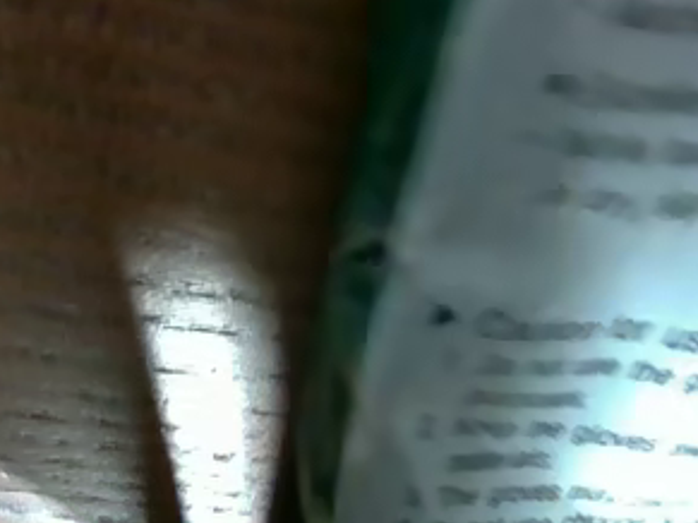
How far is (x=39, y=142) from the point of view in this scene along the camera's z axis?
2.27 inches

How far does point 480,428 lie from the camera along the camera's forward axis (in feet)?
0.261

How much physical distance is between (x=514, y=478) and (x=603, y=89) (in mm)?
40

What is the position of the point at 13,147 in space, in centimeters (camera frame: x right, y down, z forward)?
(-2.6, -0.9, 5.7)

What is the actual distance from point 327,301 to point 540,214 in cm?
2.0

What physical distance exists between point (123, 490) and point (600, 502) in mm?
51

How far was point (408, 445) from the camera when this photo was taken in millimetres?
79

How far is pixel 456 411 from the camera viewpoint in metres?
0.078

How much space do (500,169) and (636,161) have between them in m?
0.011

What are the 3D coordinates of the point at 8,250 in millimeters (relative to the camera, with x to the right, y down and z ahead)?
(-28, -1, 62)

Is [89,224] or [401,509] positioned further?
[401,509]

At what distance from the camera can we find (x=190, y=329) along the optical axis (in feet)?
0.231

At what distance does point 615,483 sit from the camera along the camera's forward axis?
87 mm

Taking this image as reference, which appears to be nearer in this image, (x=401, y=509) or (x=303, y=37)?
(x=303, y=37)

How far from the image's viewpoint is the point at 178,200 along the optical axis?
6.3cm

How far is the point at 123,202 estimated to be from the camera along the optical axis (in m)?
0.062

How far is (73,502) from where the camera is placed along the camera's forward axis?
0.260 feet

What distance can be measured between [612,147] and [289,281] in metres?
0.029

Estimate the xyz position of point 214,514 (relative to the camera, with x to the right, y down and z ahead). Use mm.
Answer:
(-15, 28, 85)
